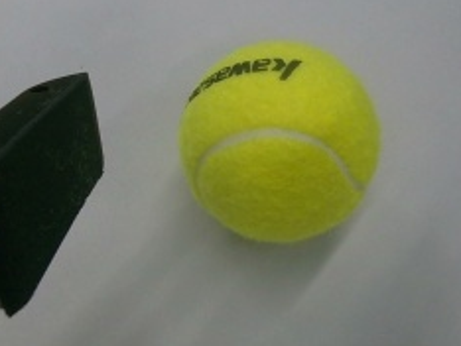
### How wide must the gripper open to fit around the tennis ball at (278,130)?
A) 1.4 inches
B) 0.8 inches
C) 2.4 inches
D) 4.0 inches
C)

### please estimate depth for the tennis ball at (278,130)
A) 18.7 inches
B) 2.2 inches
C) 9.2 inches
D) 4.5 inches
D)

